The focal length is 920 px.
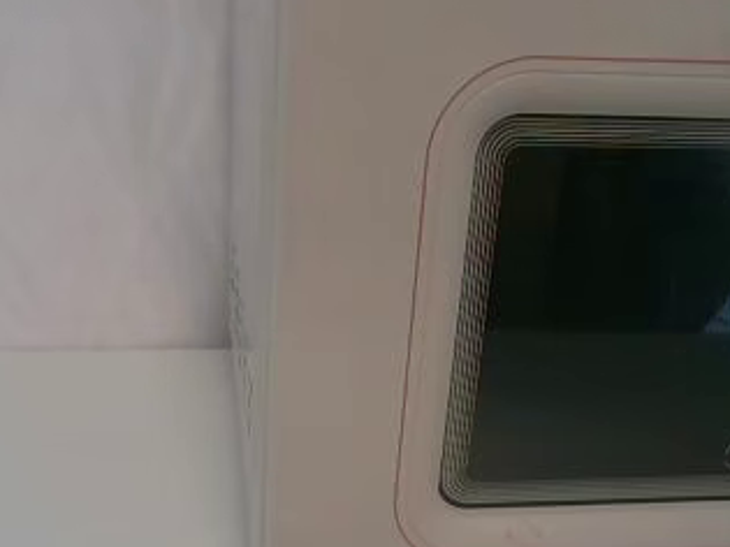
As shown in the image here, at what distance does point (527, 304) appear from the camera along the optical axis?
0.890ft

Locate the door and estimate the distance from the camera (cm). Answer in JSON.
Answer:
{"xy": [580, 107], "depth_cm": 24.7}

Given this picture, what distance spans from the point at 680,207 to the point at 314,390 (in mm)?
116

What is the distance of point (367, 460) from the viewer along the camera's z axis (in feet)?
0.897

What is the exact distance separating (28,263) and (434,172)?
14.15 inches

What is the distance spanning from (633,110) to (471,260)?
2.27 inches

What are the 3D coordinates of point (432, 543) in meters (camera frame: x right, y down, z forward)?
(0.021, 0.085, 0.289)

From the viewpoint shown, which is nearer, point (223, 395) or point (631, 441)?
point (631, 441)

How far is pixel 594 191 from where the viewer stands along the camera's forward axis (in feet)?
0.859

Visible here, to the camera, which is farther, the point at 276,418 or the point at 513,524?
the point at 513,524

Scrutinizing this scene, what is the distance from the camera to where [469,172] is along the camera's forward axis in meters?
0.248

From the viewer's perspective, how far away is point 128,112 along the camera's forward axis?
51.3cm

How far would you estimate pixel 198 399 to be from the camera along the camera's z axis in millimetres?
503

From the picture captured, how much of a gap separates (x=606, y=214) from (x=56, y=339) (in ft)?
1.270

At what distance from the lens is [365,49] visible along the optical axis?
230 millimetres

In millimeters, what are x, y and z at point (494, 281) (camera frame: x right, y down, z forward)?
(36, 3, 266)

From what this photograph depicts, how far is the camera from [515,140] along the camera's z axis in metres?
0.249

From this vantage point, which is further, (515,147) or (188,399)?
(188,399)
